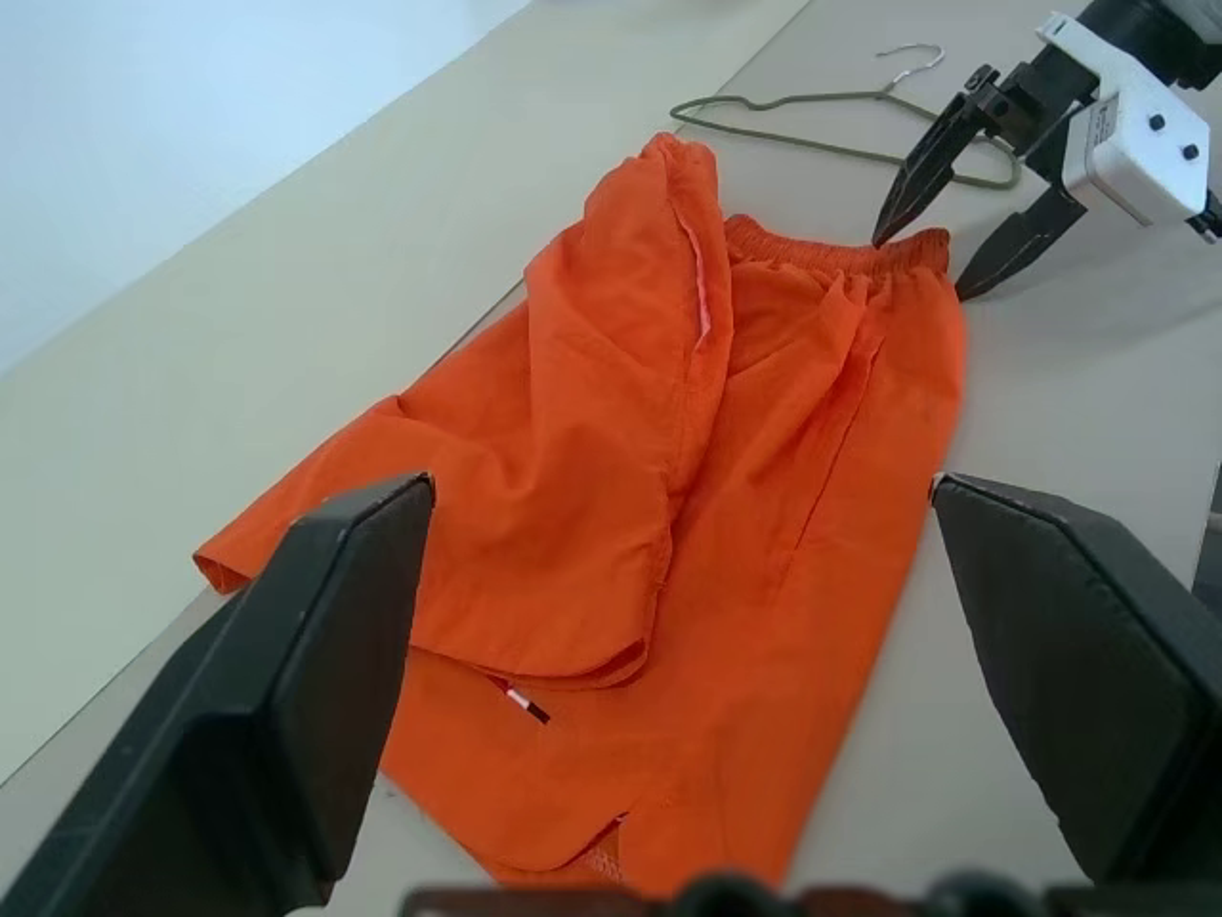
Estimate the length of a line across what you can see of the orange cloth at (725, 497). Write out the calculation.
True span ≈ 33.5 cm
Endpoints: (407, 789), (952, 290)
Span in pixels = √((952 - 407)² + (789 - 290)²) = 739 px
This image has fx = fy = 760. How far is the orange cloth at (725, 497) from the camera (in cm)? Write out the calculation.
Depth = focal length · true span / span in pixels = 760 · 33.5 / 739 = 34.5 cm
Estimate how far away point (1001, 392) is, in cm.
34.1
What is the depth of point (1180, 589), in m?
0.068
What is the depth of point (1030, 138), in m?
0.332
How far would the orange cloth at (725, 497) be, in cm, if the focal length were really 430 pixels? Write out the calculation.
Depth = focal length · true span / span in pixels = 430 · 33.5 / 739 = 19.5 cm
